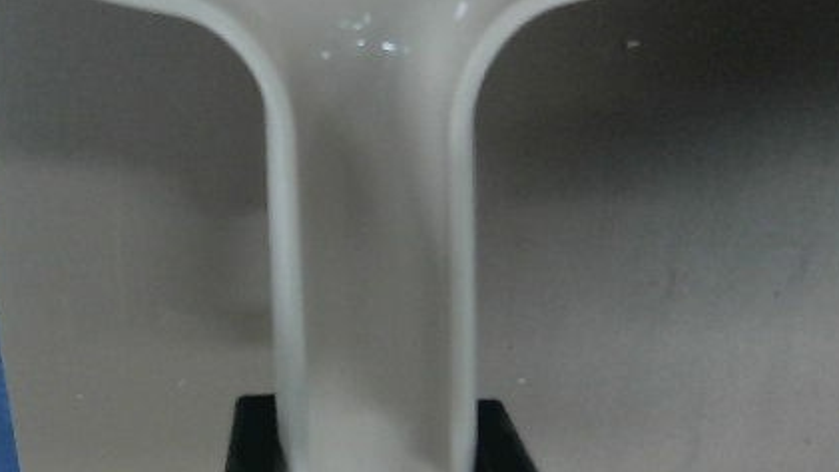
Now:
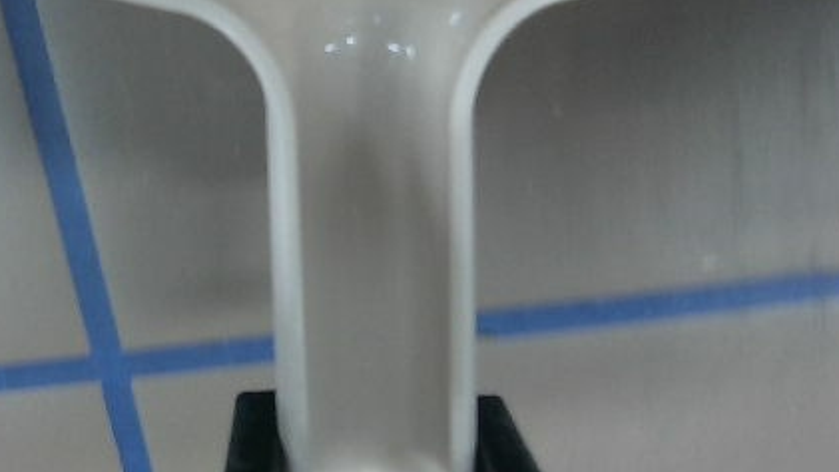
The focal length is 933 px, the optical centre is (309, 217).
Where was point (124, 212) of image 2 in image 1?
[53, 429]
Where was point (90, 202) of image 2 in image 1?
[17, 416]
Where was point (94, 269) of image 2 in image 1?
out of view
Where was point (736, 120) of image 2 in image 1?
[698, 414]
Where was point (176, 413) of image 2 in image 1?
out of view
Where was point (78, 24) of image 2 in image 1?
[22, 245]
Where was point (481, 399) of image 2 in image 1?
on the gripper
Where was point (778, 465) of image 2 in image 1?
out of view
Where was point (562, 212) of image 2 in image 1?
out of view
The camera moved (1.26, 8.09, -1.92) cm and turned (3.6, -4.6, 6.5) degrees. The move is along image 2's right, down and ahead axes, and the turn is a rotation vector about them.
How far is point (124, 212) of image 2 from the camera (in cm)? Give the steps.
Same point in image 1: (53, 429)
Lens distortion: small
Without the rotation = (53, 429) rotated by (-3.6, 4.6, -6.5) degrees = (157, 511)
Disparity in y = 511 − 212 = 299 px
Pixels from centre = 511 − 217 = 294 px
Depth = (focal length × move down − pixels from centre × move ahead) ÷ disparity = (933 × 8.09 − 294 × (-1.92)) ÷ 299 = (7547.97 − (-564.48)) ÷ 299 = 8112.45 ÷ 299 = 27.1 cm
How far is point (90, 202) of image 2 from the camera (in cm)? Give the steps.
Same point in image 1: (17, 416)
Lens distortion: small
Without the rotation = (17, 416) rotated by (-3.6, 4.6, -6.5) degrees = (121, 501)
Disparity in y = 501 − 202 = 299 px
Pixels from centre = 501 − 217 = 284 px
Depth = (focal length × move down − pixels from centre × move ahead) ÷ disparity = (933 × 8.09 − 284 × (-1.92)) ÷ 299 = (7547.97 − (-545.28)) ÷ 299 = 8093.25 ÷ 299 = 27.1 cm
